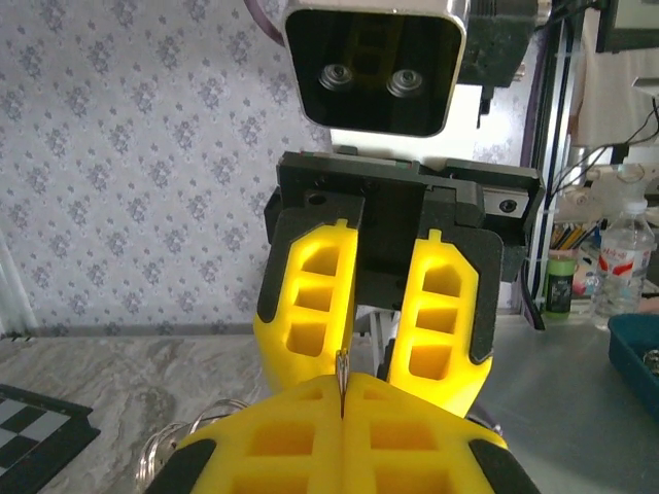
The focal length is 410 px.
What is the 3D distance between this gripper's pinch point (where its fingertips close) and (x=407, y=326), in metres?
0.029

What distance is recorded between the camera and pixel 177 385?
627 mm

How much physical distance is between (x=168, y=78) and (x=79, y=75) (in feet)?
0.490

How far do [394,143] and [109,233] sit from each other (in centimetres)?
75.3

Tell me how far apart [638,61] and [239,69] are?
1.970 ft

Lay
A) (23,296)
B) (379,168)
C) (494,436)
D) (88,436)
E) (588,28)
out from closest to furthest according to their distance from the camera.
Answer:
(494,436), (379,168), (88,436), (588,28), (23,296)

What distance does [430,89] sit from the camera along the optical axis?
110 mm

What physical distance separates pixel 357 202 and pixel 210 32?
625 millimetres

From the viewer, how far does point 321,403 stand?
0.248 feet

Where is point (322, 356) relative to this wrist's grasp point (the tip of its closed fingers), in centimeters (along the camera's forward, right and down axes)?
(1.6, -0.4, -0.6)

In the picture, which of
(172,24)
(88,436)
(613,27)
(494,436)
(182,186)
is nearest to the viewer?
(494,436)

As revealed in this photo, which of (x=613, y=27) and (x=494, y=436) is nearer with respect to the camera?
(x=494, y=436)

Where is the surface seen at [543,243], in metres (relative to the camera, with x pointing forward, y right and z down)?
(0.701, 0.364, -0.008)

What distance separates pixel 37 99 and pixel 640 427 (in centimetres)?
102.6

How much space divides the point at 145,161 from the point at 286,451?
74.4 cm

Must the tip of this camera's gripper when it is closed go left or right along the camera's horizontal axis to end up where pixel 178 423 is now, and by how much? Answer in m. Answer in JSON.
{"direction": "left", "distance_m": 0.216}

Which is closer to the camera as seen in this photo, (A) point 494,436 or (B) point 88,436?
(A) point 494,436

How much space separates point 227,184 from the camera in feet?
2.369

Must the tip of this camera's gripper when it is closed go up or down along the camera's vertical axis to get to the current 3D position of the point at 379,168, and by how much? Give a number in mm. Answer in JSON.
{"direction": "up", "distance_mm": 63}

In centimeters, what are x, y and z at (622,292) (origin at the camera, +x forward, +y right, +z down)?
(65.6, 47.3, 7.4)

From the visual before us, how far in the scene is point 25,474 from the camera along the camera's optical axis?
0.458 metres

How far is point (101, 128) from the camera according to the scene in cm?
69.3

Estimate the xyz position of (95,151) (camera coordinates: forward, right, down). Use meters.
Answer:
(0.709, -0.424, -0.170)

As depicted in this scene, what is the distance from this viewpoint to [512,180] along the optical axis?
14.5cm

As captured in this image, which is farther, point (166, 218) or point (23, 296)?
point (23, 296)

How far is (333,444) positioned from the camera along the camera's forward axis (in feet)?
0.205

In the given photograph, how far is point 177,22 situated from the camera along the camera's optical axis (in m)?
0.627
